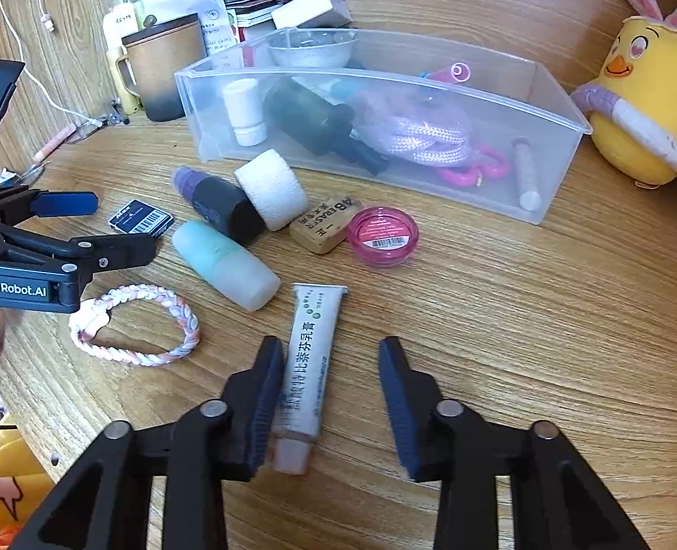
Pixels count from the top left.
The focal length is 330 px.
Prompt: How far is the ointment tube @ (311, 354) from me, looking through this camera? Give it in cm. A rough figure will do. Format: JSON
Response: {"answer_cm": 12}

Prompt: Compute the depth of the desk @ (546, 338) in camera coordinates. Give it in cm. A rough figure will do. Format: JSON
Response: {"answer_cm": 13}

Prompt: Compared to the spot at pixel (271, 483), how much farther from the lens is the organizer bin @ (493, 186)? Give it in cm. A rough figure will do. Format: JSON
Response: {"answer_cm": 7}

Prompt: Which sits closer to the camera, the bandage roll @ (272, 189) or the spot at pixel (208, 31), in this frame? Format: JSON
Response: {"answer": "bandage roll @ (272, 189)"}

